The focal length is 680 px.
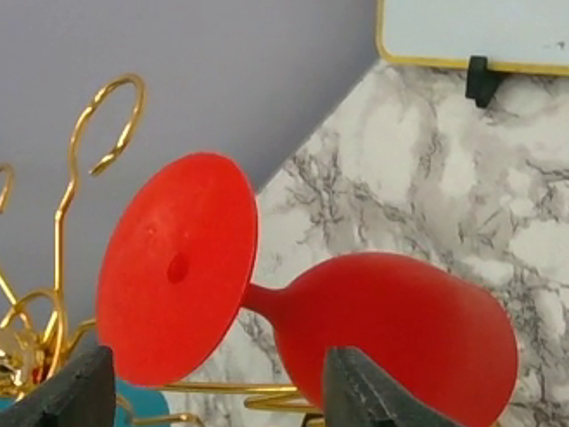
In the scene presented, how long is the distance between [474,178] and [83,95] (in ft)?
1.104

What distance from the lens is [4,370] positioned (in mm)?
267

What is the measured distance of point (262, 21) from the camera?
62.0 centimetres

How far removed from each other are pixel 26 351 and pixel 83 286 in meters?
0.464

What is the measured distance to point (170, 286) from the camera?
0.698ft

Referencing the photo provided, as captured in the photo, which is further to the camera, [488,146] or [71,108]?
[71,108]

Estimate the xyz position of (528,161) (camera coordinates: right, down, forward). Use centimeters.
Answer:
(17.4, -3.6, 50.0)

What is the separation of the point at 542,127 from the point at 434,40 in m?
0.112

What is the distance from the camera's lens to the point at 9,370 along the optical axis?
0.878 feet

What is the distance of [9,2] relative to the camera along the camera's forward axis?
1.746 feet

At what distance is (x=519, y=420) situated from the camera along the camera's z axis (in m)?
0.426

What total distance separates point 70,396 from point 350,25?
59.1cm

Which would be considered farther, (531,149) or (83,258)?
(83,258)

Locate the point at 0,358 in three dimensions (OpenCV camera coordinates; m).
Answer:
(-0.114, 0.058, 0.264)

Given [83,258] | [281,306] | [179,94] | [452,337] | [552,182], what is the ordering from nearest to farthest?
[281,306], [452,337], [552,182], [179,94], [83,258]

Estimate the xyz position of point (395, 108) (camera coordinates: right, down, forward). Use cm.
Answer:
(9.5, -9.1, 60.8)

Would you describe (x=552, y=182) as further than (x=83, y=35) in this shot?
No

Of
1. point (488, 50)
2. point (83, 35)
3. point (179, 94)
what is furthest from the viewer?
point (179, 94)

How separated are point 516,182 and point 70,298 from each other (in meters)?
0.475

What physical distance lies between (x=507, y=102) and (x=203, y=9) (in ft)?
0.862

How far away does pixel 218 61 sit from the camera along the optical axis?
0.628 metres

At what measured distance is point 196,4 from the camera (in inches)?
23.24

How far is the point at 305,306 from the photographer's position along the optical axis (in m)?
0.259
